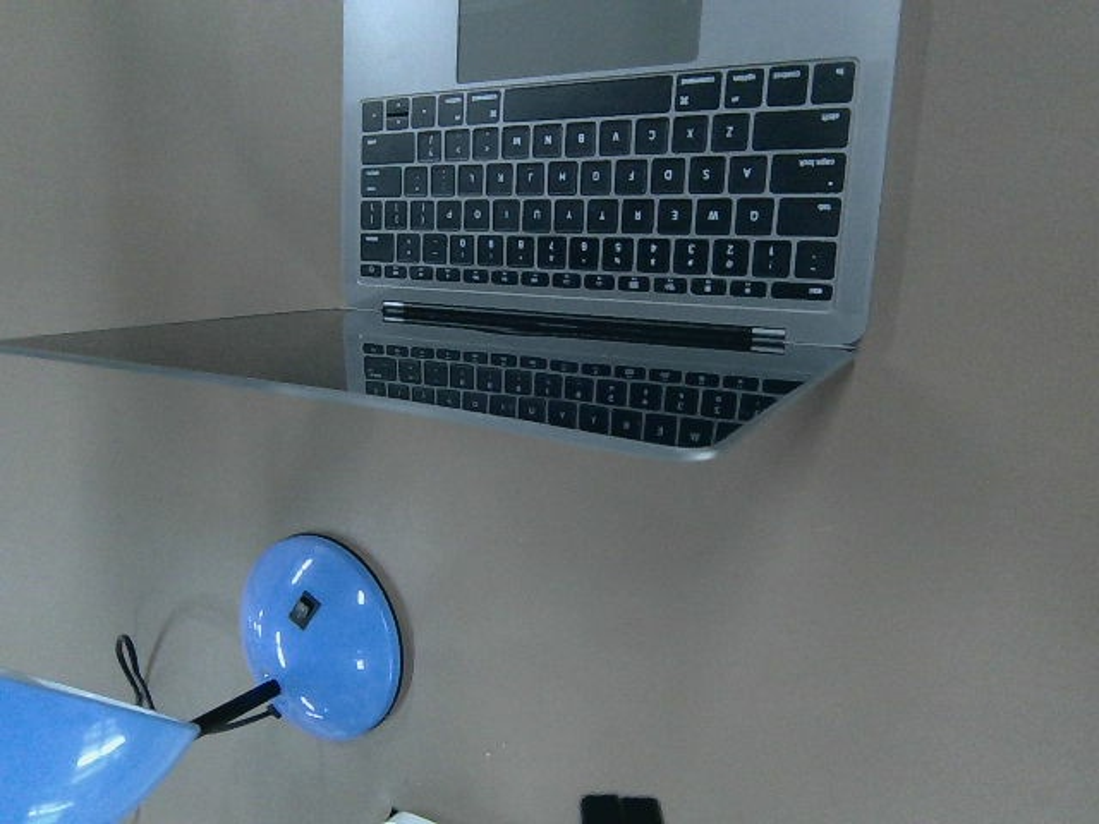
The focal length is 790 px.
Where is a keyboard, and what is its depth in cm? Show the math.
Position in the image: (673, 187)
Opposite edges: (599, 297), (609, 80)
Size in pixels = √((609 - 599)² + (297 - 80)²) = 217 px
Real size ≈ 10.5 cm
Depth = focal length × real size / size in pixels = 790 × 10.5 / 217 = 38.2 cm
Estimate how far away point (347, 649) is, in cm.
50.8
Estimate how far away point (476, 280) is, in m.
0.437
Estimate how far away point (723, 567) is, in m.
0.395
